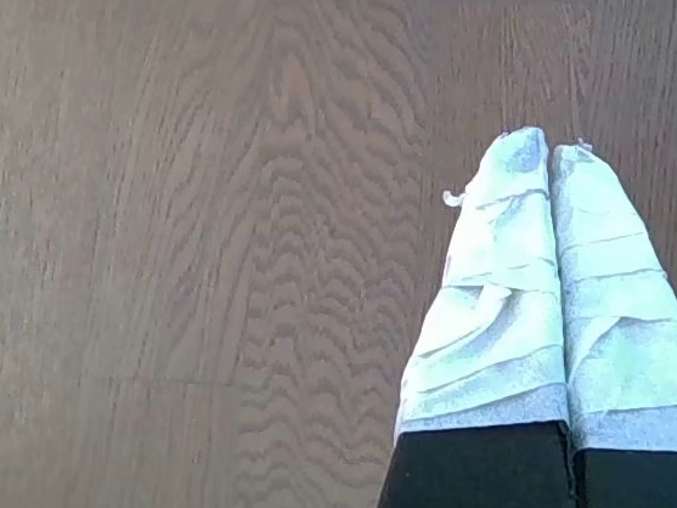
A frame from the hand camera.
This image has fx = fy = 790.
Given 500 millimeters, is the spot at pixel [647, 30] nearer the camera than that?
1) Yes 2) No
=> 2) No
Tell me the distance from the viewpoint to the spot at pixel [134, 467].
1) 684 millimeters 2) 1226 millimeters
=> 1) 684 millimeters
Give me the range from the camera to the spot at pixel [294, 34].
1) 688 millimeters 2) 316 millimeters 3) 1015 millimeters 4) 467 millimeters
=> 1) 688 millimeters
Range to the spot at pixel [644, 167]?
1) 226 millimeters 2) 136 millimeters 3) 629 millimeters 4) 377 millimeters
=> 3) 629 millimeters
